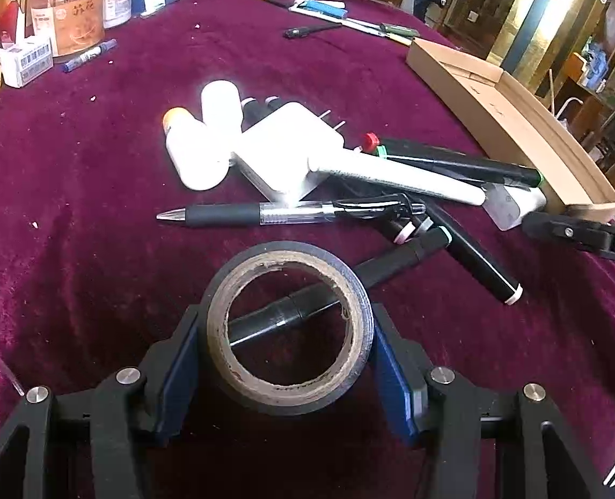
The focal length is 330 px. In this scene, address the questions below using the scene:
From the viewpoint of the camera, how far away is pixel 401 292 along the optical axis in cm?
17.1

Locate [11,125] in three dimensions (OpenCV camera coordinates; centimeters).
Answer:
(-22.7, -9.1, 16.4)

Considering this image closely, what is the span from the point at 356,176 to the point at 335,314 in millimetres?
69

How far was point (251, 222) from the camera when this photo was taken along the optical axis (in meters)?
0.162

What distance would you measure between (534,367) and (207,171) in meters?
0.228

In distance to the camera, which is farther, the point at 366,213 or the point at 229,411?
the point at 366,213

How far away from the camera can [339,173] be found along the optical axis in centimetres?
15.9

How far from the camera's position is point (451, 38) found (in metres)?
2.685

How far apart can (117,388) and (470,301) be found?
183mm

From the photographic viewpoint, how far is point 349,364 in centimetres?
9.9

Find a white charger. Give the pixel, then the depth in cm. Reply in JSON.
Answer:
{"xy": [285, 146], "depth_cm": 17.6}

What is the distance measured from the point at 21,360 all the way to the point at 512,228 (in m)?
0.327

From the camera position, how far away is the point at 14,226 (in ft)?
0.417

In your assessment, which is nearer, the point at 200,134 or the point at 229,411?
the point at 229,411

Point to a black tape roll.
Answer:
[291,387]

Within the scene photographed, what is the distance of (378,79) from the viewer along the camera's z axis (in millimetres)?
325

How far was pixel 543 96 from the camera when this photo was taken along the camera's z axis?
1.699 metres

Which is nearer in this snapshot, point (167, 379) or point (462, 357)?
point (167, 379)

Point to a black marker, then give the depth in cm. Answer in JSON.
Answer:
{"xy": [285, 312], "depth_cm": 13.2}

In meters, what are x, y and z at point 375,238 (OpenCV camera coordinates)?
(0.039, -0.006, 0.188)

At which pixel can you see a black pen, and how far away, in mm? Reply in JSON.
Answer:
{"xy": [291, 213], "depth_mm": 166}
